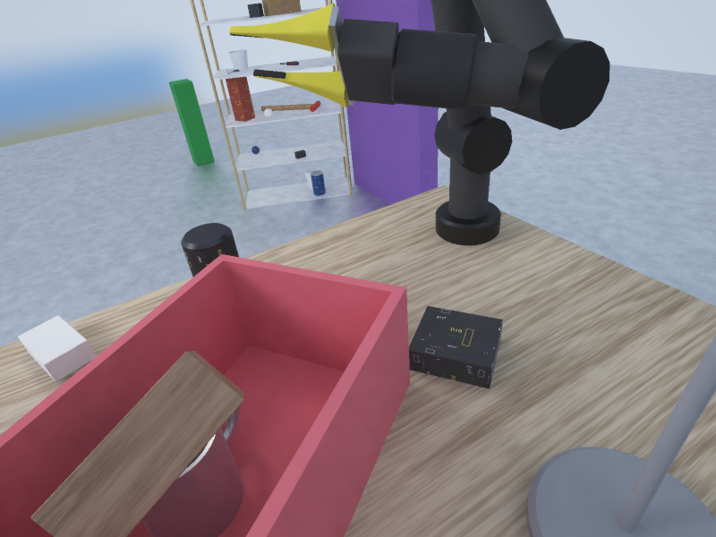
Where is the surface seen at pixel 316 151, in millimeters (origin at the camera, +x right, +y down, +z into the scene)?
(-219, -615, 2335)

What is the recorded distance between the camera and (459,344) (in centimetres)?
44.5

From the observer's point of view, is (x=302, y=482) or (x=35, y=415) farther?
(x=35, y=415)

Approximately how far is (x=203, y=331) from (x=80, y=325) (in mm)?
254

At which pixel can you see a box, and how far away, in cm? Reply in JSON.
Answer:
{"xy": [57, 347], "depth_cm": 50.0}

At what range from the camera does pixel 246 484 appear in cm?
36.9

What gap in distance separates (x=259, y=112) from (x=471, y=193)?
1.909m

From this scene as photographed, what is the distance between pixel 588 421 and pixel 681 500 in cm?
8.7

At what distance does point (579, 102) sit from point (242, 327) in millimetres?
404

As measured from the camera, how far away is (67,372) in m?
0.500

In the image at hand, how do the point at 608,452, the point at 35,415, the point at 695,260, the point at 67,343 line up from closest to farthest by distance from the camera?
1. the point at 35,415
2. the point at 608,452
3. the point at 67,343
4. the point at 695,260

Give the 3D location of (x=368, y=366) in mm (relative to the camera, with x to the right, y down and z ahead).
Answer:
(7, 71, 321)

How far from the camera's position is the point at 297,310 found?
17.36 inches

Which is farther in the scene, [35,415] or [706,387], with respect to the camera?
[35,415]

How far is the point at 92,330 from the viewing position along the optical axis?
1.855ft

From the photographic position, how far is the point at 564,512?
1.030 feet

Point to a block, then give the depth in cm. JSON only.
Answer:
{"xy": [142, 453], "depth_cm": 25.1}

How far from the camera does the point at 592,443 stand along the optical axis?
1.230 feet

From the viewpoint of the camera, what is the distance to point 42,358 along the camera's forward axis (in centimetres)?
48.7
